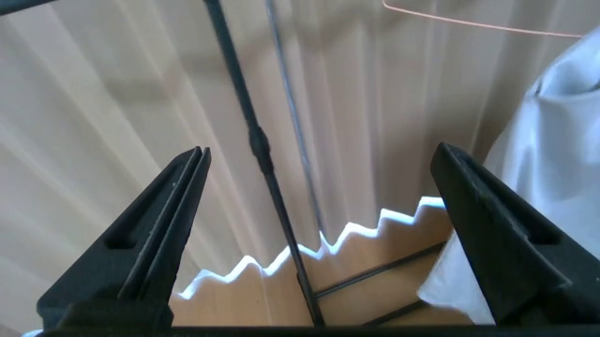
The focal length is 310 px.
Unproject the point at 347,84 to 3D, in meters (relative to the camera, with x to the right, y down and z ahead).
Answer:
(0.116, -0.196, 0.710)

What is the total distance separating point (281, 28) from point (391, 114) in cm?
38.5

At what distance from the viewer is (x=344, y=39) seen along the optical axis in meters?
0.64

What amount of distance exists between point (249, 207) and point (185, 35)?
0.52m

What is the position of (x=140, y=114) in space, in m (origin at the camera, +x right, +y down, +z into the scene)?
(-0.337, -0.113, 0.640)

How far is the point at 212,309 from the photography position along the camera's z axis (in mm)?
1083

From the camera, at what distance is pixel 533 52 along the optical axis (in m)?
0.78

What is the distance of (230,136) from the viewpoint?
2.407 feet

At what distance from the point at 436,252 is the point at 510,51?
0.71 metres

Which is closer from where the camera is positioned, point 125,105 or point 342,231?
point 125,105

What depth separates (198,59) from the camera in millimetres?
593

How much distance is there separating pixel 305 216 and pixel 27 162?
0.73 metres

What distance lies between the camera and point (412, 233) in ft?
3.85

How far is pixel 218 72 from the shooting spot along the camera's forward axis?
62.8cm

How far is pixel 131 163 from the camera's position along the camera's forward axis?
27.79 inches

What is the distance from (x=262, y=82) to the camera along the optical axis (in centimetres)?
65.2

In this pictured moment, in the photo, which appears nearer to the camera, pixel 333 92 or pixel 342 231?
pixel 333 92

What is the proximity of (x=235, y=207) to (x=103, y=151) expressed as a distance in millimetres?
370

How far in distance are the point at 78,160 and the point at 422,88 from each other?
0.84 meters

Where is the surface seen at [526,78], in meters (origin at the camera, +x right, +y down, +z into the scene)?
(0.636, -0.250, 0.831)

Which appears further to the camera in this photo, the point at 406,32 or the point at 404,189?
the point at 404,189
